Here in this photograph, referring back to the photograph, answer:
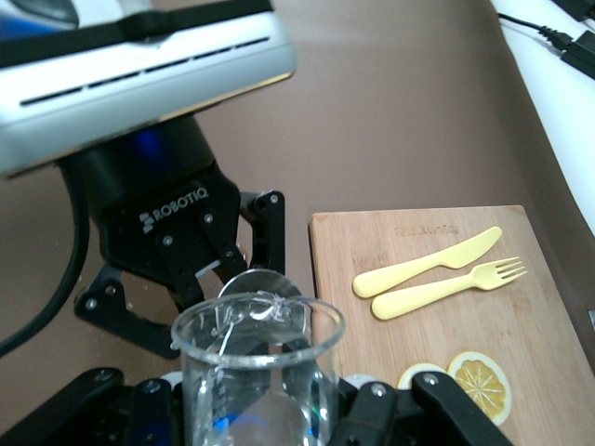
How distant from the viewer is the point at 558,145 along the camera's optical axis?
18.45 inches

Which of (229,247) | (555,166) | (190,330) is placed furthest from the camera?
(555,166)

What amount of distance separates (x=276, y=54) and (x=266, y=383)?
0.116m

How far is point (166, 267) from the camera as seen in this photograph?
203 millimetres

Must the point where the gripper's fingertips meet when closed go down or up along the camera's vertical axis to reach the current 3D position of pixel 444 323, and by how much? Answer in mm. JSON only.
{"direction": "down", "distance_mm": 32}

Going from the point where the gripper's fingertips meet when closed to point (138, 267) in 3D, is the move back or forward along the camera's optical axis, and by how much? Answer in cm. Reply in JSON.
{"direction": "forward", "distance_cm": 3.4}

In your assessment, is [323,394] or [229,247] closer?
[323,394]

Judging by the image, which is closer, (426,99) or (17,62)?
(17,62)

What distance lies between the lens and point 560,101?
0.508 meters

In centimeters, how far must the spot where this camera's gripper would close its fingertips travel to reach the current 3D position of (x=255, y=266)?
8.3

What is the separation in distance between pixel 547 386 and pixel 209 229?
322 millimetres

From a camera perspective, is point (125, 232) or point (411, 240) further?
point (411, 240)

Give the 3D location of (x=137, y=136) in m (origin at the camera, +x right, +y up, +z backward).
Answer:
(-0.083, 0.045, -0.182)

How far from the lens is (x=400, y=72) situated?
19.73 inches

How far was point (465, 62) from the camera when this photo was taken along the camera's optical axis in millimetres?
523

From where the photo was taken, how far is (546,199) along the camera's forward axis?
1.397 feet

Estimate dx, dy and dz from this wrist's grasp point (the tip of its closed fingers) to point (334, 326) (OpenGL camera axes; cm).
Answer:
(2.4, 2.1, 2.8)

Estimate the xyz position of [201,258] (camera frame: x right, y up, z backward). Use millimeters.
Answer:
(-59, -20, -214)

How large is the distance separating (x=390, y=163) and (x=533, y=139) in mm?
205

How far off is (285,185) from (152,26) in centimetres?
29.1

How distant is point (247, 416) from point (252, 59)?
11.7cm

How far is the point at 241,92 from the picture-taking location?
0.137 metres

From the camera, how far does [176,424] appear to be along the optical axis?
9.9cm

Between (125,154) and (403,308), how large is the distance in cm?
25.8

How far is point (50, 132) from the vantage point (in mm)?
103

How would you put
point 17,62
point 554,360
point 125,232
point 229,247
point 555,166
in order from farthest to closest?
1. point 555,166
2. point 554,360
3. point 229,247
4. point 125,232
5. point 17,62

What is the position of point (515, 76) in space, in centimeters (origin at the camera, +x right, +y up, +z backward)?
(31.4, 21.6, -51.9)
